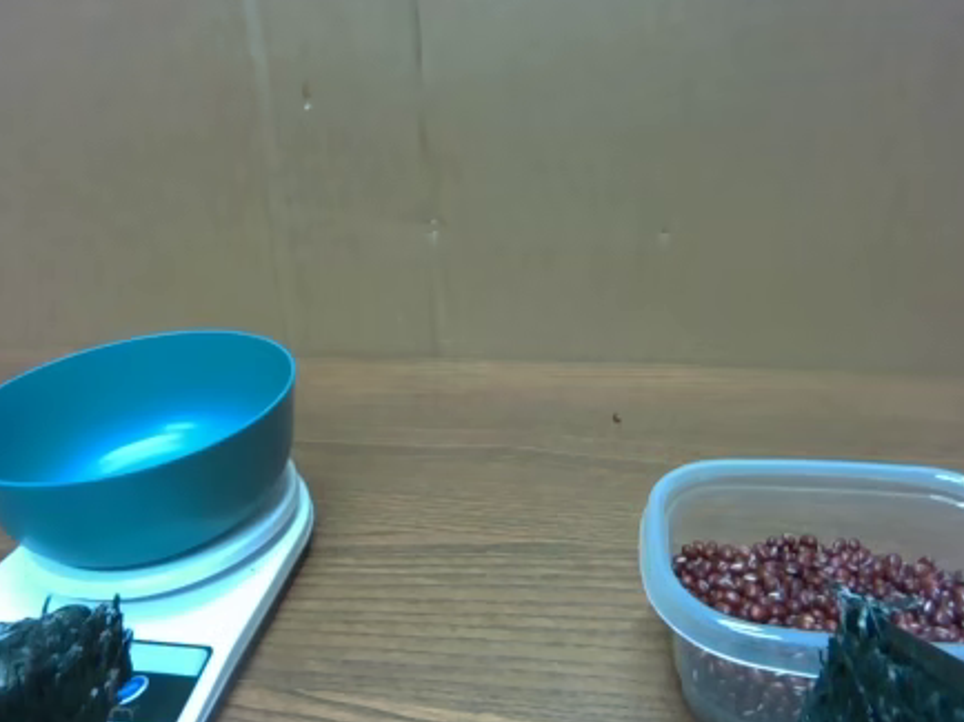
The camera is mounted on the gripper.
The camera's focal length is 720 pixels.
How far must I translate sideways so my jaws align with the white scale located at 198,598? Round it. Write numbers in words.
Left by fourteen centimetres
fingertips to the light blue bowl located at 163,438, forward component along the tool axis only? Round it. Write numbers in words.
Thirty-one centimetres
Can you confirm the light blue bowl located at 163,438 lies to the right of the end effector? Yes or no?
No
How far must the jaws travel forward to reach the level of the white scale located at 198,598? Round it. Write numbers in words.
Twenty centimetres
